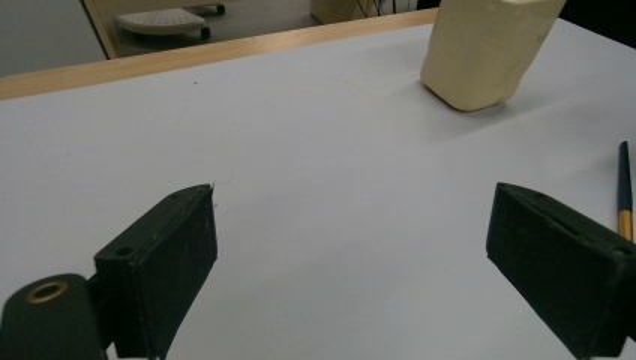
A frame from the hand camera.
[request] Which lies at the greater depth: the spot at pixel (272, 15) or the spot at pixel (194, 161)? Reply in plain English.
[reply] The spot at pixel (272, 15), it's more distant.
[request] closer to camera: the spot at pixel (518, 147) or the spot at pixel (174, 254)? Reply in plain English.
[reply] It's the spot at pixel (174, 254).
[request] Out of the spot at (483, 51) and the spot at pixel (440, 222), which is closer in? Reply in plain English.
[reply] I'd say the spot at pixel (440, 222).
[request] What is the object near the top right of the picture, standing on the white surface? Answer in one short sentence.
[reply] It is a cream-coloured, block-like object with rounded edges.
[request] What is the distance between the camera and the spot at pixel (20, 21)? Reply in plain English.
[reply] It's about 1012 millimetres away.
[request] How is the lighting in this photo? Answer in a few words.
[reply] Fairly dim and slightly grainy
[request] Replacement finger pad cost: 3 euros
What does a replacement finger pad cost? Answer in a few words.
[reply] 3 euros
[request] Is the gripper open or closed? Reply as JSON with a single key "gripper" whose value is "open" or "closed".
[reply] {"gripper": "open"}
